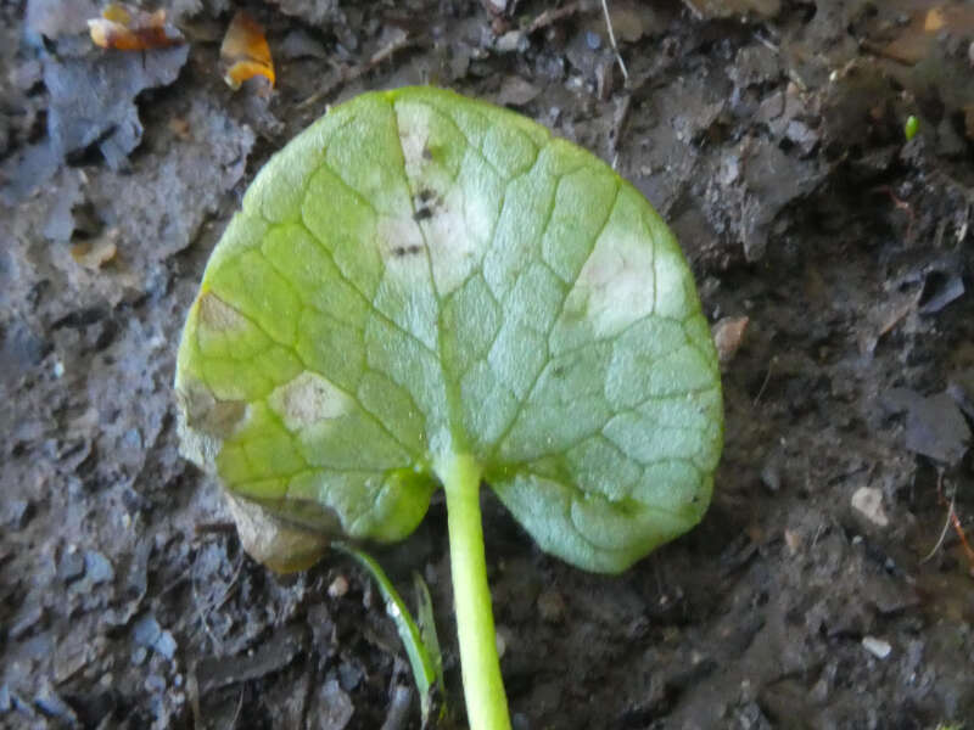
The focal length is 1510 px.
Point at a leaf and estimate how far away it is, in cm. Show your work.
Pixel: (454, 336)
Edge pixels: (206, 270), (721, 409)
Apparent size = √((721 − 206)² + (409 − 270)²) = 533 px
Physical size ≈ 2.8 cm
Depth = focal length × physical size / apparent size = 1510 × 2.8 / 533 = 7.9 cm
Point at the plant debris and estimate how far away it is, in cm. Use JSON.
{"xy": [246, 52], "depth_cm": 10.3}
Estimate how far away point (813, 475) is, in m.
0.089
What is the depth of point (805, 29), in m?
0.103
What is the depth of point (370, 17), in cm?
10.5
